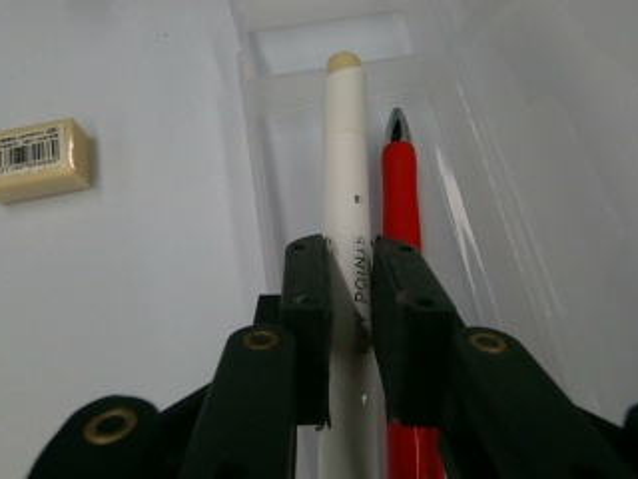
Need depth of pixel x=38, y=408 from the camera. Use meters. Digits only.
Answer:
0.128
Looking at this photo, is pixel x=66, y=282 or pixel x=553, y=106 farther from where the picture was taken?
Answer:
pixel x=553, y=106
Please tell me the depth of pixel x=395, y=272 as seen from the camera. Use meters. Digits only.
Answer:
0.083
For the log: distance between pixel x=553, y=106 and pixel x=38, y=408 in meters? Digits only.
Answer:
0.203
